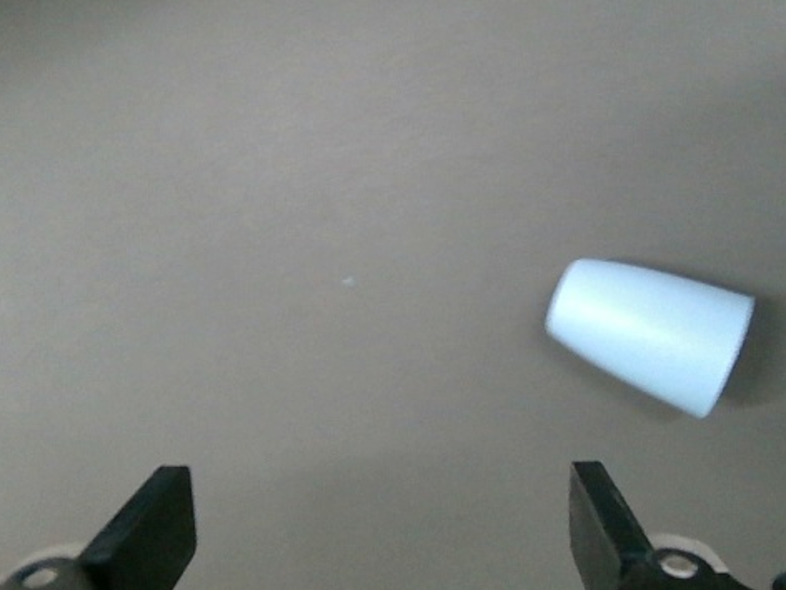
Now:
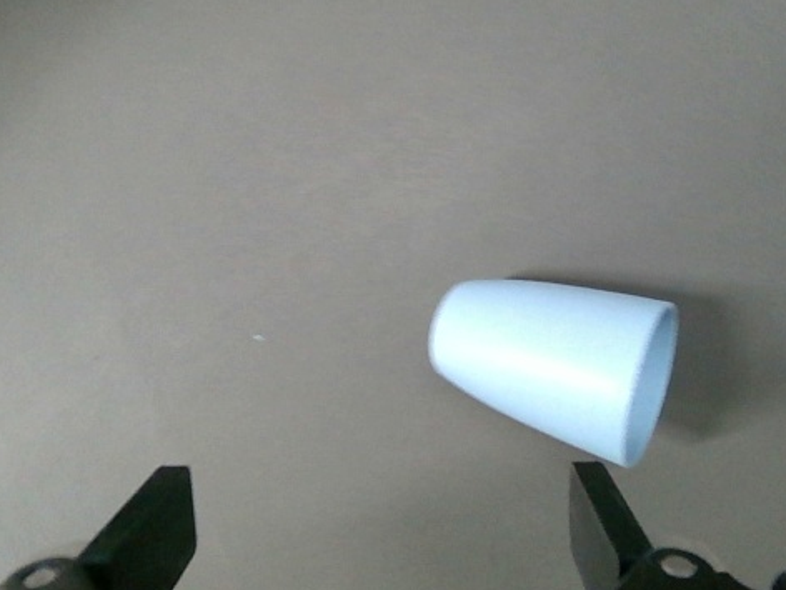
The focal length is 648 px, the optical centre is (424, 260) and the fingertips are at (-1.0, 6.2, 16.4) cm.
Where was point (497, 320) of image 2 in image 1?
[620, 296]
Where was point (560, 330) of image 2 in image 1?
[675, 310]
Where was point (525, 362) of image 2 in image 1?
[643, 332]
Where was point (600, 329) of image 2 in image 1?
[705, 313]
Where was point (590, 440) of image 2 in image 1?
[684, 398]
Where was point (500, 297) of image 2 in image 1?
[620, 278]
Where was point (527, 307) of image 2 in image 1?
[643, 289]
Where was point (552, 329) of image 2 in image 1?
[668, 308]
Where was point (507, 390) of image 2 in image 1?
[622, 354]
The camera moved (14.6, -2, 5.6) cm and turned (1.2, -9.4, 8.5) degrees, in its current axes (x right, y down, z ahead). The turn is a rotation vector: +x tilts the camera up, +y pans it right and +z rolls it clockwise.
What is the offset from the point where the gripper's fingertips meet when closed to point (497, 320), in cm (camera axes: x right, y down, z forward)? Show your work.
Same point in image 1: (620, 296)
Lens distortion: small
Corrected for the turn = (620, 296) rotated by (-1.2, 9.4, -8.5) degrees = (748, 273)
Parallax in x = 748 - 497 = 251 px
Pixels from centre = 748 - 424 = 324 px
Depth = (focal length * move right - pixels from centre * move ahead) / parallax = (648 * 14.6 - 324 * 5.6) / 251 = (9460.8 - 1814.4) / 251 = 7646.4 / 251 = 30.5 cm
Right of the camera = (x - centre x) * depth / focal length = (497 - 424) * 30.5 / 648 = 3.4 cm
Down from the camera = (y - centre y) * depth / focal length = (320 - 260) * 30.5 / 648 = 2.8 cm
Offset = (right, down, depth) - fingertips = (3.4, 2.8, 30.5) - (-1.0, 6.2, 16.4) = (4.4, -3.4, 14.1) cm
Between the fingers? no
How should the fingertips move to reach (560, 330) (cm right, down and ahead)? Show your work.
Same point in image 1: (675, 310)
Lens distortion: small
Corrected for the turn = (675, 310) rotated by (-1.2, 9.4, -8.5) degrees = (813, 279)
Parallax in x = 813 - 560 = 253 px
Pixels from centre = 813 - 424 = 389 px
Depth = (focal length * move right - pixels from centre * move ahead) / parallax = (648 * 14.6 - 389 * 5.6) / 253 = (9460.8 - 2178.4) / 253 = 7282.4 / 253 = 28.8 cm
Right of the camera = (x - centre x) * depth / focal length = (560 - 424) * 28.8 / 648 = 6.0 cm
Down from the camera = (y - centre y) * depth / focal length = (330 - 260) * 28.8 / 648 = 3.1 cm
Offset = (right, down, depth) - fingertips = (6.0, 3.1, 28.8) - (-1.0, 6.2, 16.4) = (7.0, -3.1, 12.4) cm
Between the fingers? no
